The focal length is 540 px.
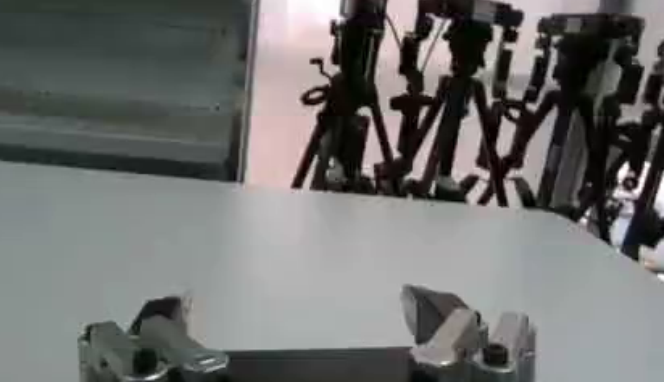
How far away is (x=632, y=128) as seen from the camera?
136.5 cm

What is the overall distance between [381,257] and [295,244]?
7.5 cm

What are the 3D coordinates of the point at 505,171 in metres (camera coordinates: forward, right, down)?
(1.441, 0.451, -0.051)

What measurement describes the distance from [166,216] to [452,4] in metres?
0.915

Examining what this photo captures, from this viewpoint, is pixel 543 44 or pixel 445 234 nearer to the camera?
pixel 445 234

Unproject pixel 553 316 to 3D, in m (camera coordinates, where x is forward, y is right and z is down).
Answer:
(0.408, 0.163, 0.093)

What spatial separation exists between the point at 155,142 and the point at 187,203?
21.82 inches

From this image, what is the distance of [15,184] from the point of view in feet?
1.714

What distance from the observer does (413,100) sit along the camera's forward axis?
1204 millimetres

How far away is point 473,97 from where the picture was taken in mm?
1284

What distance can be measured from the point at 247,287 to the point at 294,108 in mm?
1153

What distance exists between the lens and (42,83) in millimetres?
1313

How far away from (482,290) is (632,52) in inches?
36.93

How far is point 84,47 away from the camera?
4.279ft

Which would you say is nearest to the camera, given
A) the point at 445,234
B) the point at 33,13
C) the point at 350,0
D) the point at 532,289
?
the point at 532,289

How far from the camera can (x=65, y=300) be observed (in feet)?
1.084

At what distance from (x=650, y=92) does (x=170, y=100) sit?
125.3cm

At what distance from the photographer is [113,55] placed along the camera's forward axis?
1.318 m

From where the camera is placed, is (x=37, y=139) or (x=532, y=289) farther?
(x=37, y=139)

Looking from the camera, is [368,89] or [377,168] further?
[377,168]

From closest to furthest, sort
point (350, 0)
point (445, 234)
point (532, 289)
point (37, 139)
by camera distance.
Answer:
point (532, 289), point (445, 234), point (37, 139), point (350, 0)

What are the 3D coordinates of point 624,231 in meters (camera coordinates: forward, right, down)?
(1.362, 0.714, 0.099)

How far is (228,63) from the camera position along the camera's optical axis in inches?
53.75
